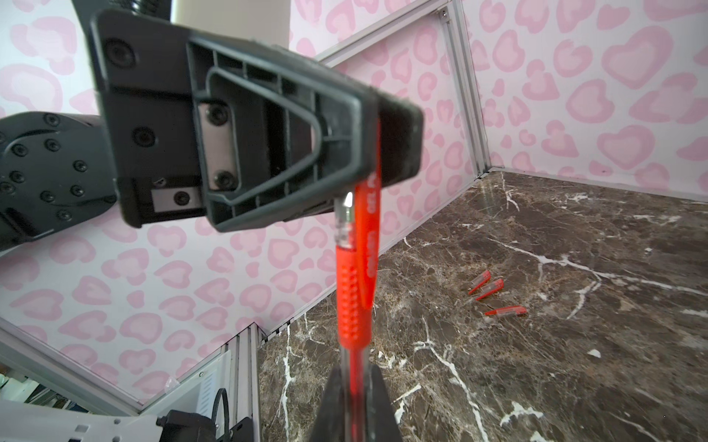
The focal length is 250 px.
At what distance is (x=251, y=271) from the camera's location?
0.570m

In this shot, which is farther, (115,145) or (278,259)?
(278,259)

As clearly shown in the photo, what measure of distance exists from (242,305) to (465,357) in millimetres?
481

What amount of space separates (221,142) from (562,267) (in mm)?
466

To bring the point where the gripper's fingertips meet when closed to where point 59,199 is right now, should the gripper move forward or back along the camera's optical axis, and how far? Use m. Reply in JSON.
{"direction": "forward", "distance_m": 0.043}

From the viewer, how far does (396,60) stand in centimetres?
55.8

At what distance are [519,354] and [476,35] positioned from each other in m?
0.591

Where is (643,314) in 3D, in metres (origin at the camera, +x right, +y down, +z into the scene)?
(0.337, 0.101, 0.285)

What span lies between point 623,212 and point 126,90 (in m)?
0.594

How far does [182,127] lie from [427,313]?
0.412m

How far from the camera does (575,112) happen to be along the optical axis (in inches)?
18.14

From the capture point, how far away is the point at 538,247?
41.3cm

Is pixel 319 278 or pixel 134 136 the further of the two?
pixel 319 278

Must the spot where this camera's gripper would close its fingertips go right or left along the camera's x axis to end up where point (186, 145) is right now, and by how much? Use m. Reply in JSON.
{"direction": "left", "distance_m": 0.062}

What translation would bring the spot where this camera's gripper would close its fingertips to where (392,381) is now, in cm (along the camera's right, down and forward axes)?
(6.0, 16.4, 26.1)

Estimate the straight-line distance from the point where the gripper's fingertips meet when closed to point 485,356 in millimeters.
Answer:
312

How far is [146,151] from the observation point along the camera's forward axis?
0.299 feet

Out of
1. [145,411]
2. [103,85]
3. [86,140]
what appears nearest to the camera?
[103,85]

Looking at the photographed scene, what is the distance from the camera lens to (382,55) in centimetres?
54.5

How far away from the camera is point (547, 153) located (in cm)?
54.6

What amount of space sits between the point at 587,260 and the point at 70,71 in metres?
0.813

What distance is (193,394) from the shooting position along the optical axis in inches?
19.84

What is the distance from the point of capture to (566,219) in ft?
1.415

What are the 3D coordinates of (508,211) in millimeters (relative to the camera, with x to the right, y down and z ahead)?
(321, -19, 510)

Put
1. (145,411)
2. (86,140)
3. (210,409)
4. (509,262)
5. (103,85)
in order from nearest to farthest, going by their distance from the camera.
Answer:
(103,85), (86,140), (509,262), (210,409), (145,411)

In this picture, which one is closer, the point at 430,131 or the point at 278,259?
the point at 278,259

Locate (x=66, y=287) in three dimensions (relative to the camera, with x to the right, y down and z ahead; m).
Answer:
(-0.513, 0.110, 0.445)
